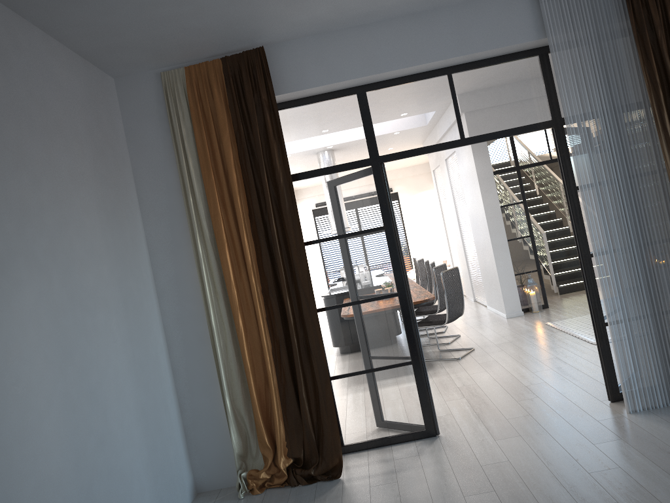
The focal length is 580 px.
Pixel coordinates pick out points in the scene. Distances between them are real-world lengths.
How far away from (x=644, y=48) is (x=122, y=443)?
418 cm

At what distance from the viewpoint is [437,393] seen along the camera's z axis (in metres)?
5.46

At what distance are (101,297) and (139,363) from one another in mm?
578

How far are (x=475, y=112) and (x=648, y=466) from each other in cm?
258

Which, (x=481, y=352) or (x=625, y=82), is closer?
(x=625, y=82)

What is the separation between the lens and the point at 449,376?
234 inches

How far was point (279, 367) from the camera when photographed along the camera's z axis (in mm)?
4093

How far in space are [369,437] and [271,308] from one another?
1.27m

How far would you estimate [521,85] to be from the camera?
4358mm

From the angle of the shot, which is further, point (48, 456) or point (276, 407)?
point (276, 407)

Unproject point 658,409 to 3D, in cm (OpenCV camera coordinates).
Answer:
(224, 119, 401)

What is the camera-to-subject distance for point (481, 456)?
384 centimetres

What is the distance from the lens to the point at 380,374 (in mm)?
4380

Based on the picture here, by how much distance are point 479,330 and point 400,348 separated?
3977 mm

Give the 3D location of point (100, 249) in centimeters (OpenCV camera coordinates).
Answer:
(-139, 8, 345)

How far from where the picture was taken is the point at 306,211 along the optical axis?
14.5ft

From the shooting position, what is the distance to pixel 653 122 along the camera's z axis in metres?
4.06

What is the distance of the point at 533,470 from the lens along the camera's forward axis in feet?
11.4

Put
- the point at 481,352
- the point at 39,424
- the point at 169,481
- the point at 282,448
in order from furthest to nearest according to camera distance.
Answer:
the point at 481,352, the point at 282,448, the point at 169,481, the point at 39,424

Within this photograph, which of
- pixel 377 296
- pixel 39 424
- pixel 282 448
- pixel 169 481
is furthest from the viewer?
pixel 377 296

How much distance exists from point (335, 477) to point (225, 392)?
95cm

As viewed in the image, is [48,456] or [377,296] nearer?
[48,456]

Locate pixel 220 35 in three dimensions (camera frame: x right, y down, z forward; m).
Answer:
(-0.76, -1.33, 3.86)
